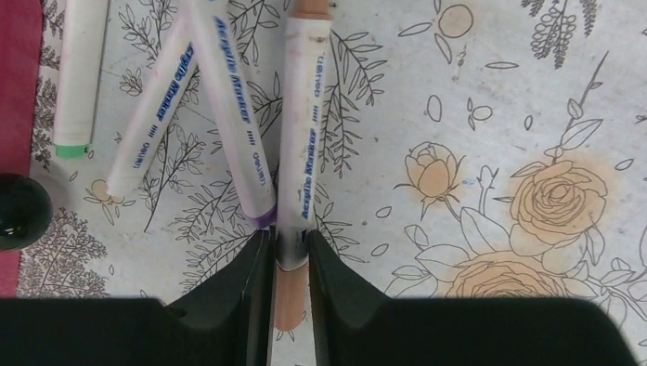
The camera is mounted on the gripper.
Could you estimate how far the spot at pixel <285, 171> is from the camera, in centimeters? It's roughly 12.9 centimeters from the lens.
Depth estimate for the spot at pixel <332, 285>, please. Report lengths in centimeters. About 8.5 centimeters from the camera.
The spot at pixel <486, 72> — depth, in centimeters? I'd say 11.9 centimeters.
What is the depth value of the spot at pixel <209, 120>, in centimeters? Roughly 14.2 centimeters from the viewpoint.
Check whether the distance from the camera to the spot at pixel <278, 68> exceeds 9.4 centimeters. yes
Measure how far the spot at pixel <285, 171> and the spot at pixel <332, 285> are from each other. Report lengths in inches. Somewhere around 2.1 inches.
